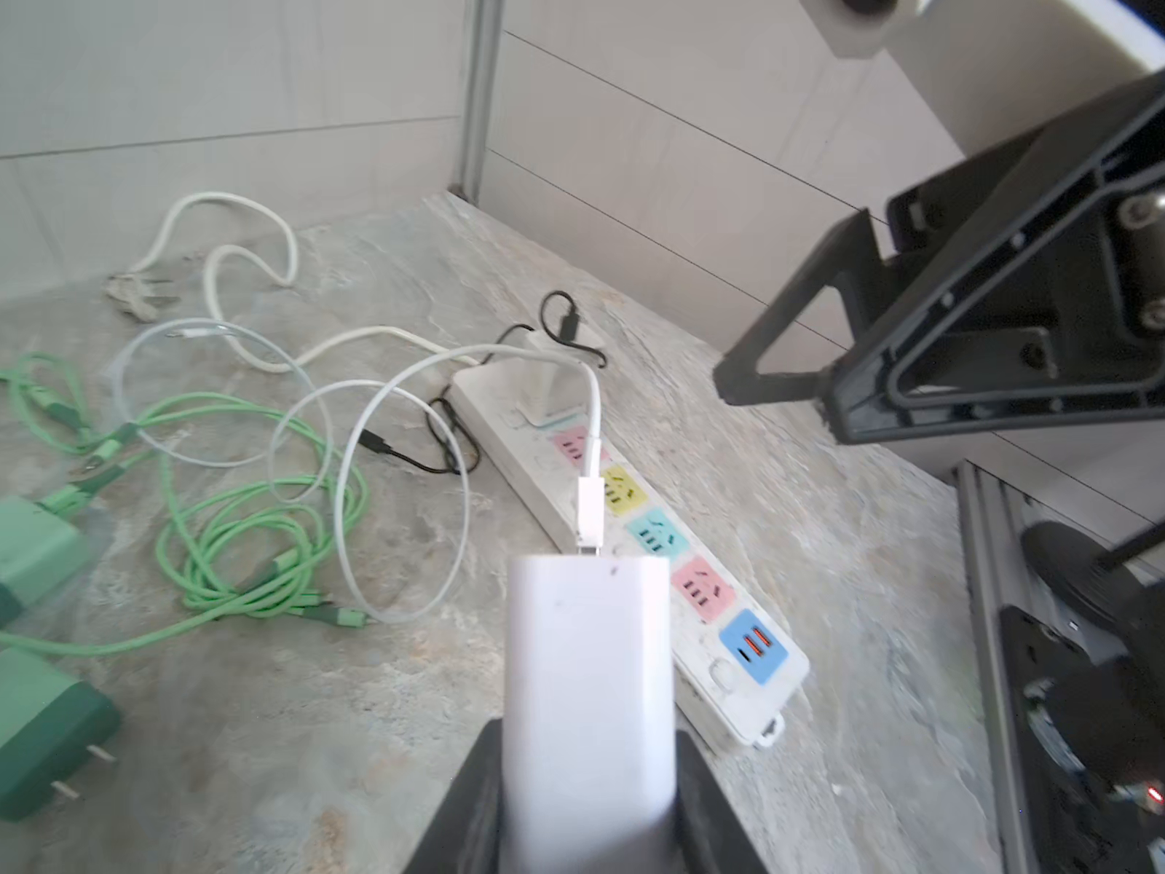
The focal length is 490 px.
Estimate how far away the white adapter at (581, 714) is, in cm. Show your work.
Real span: about 2.7 cm
Edge pixels: (504, 714), (673, 714)
Apparent span = 673 - 504 = 169 px
Depth = focal length * real span / apparent span = 490 * 2.7 / 169 = 7.8 cm
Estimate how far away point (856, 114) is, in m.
0.484
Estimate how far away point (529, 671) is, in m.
0.079
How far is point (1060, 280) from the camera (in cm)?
11.8
